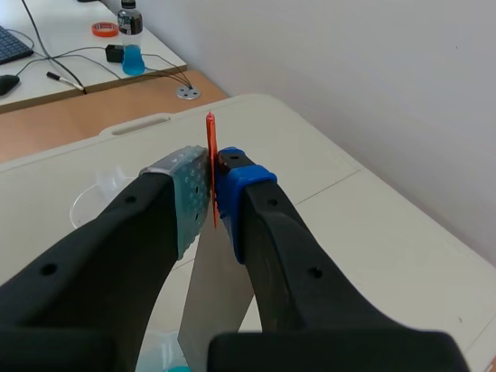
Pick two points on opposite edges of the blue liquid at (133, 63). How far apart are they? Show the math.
Real span ≈ 9.1 cm
Endpoints: (133, 45), (133, 75)
Apparent span = 75 - 45 = 30 px
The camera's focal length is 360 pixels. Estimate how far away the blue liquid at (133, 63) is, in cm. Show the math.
Distance from the camera = focal length × real span / apparent span = 360 × 9.1 / 30 = 109.2 cm
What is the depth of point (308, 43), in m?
0.78
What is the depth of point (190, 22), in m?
1.13
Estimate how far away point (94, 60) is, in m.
1.14
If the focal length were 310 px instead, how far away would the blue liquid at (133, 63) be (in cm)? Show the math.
Distance from the camera = focal length × real span / apparent span = 310 × 9.1 / 30 = 94.0 cm
